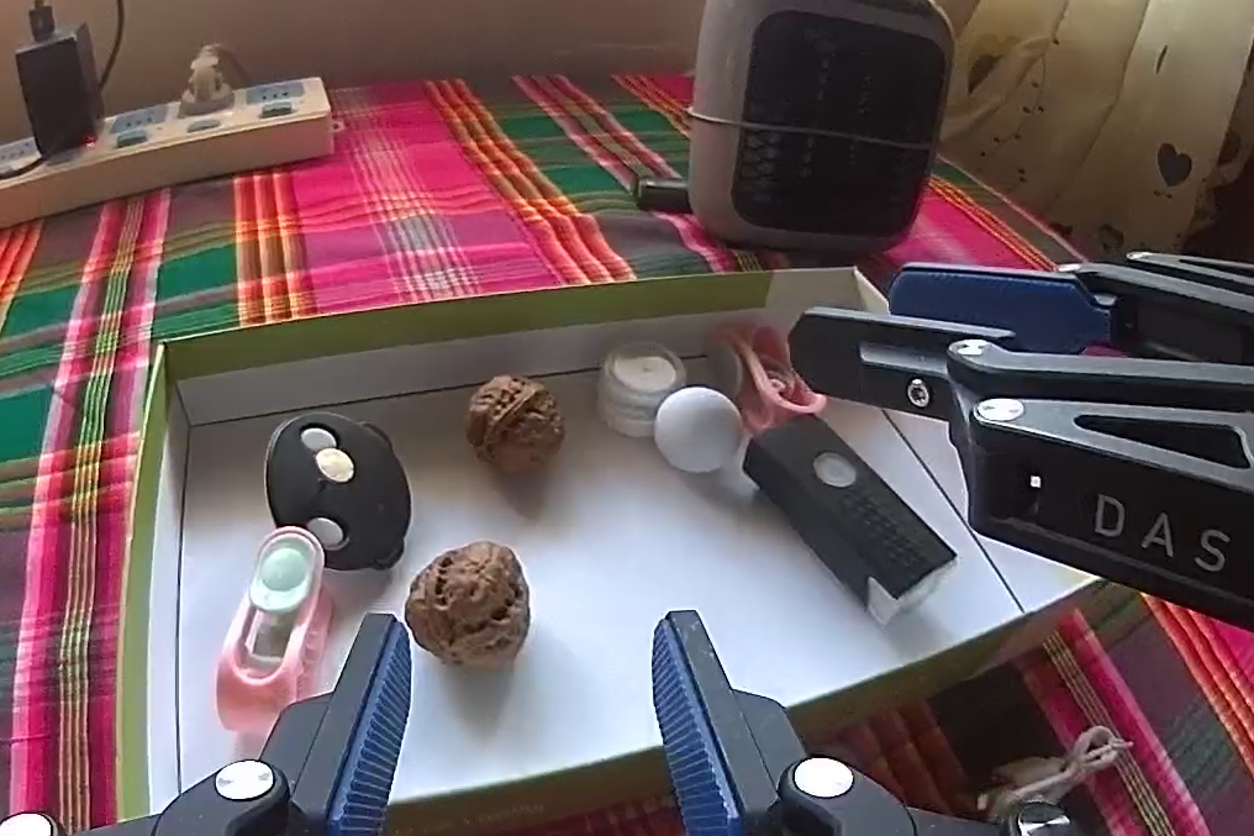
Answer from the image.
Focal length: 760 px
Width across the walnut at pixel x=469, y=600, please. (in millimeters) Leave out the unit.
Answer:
27
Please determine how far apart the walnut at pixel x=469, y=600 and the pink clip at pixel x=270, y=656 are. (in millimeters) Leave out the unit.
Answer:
46
